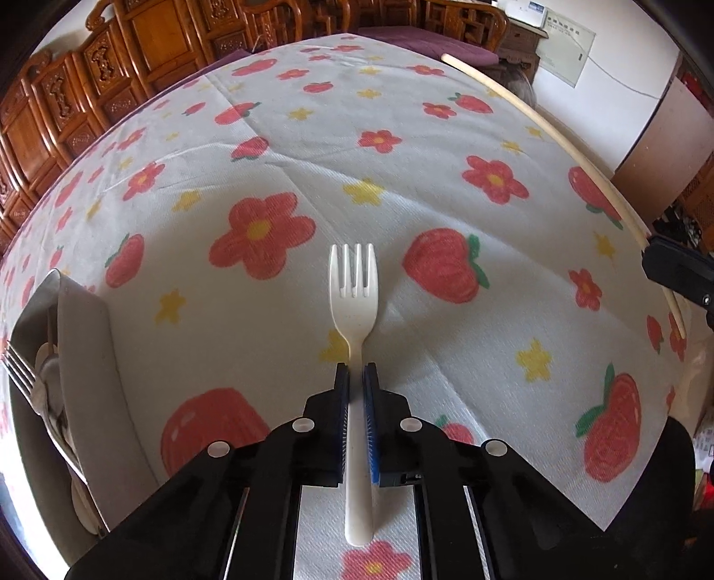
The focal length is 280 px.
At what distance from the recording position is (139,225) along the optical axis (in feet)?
0.57

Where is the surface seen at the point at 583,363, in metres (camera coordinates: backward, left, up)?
(-0.126, -0.143, -0.038)

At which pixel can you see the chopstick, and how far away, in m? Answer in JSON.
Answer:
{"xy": [558, 138], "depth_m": 0.219}

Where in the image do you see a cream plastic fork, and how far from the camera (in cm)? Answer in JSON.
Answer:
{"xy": [354, 295], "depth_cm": 14.1}

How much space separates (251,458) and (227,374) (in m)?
0.07

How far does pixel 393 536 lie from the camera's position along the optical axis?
98 mm

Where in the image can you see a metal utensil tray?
(85, 357)

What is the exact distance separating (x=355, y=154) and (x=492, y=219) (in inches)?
4.45

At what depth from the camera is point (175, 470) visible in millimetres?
108

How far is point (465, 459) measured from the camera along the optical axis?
6.9 cm

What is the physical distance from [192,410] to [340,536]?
10.2cm

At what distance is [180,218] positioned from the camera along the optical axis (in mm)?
172

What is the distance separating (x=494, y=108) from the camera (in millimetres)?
233

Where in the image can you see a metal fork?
[20,366]

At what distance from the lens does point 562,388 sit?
0.400ft

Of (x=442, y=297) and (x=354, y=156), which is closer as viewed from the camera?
(x=442, y=297)

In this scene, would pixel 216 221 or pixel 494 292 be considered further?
pixel 216 221

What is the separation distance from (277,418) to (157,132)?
0.38 metres

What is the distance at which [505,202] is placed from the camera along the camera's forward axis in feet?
0.56

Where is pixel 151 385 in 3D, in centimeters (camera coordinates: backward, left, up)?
(-12.6, 12.3, -4.9)

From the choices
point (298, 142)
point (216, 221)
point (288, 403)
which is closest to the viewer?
point (288, 403)
